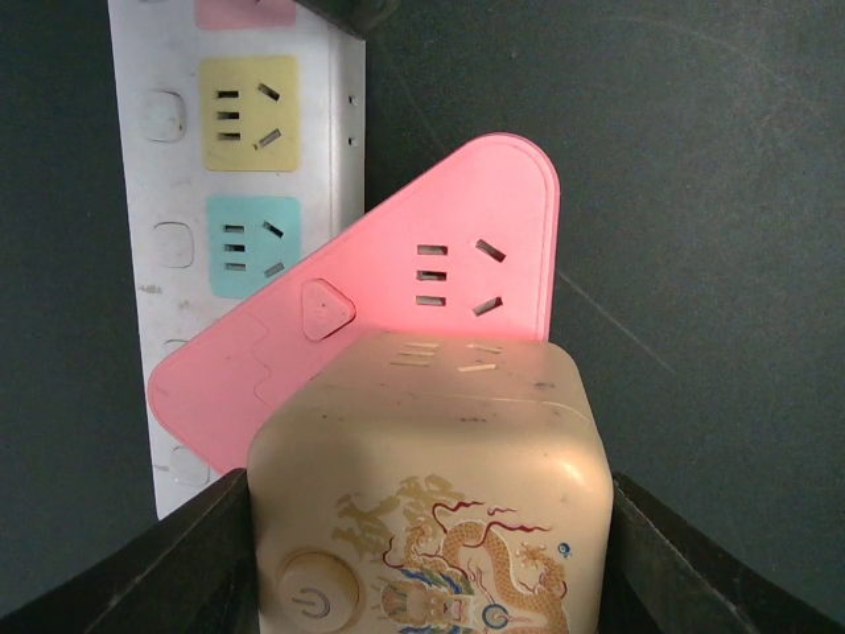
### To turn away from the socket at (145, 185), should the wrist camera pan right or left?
Right

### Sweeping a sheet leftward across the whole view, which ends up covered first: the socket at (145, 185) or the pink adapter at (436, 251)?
The pink adapter

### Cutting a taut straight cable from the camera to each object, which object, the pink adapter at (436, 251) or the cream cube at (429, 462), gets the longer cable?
The pink adapter

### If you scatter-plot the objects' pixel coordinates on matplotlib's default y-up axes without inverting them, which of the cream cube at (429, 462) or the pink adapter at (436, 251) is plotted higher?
The cream cube

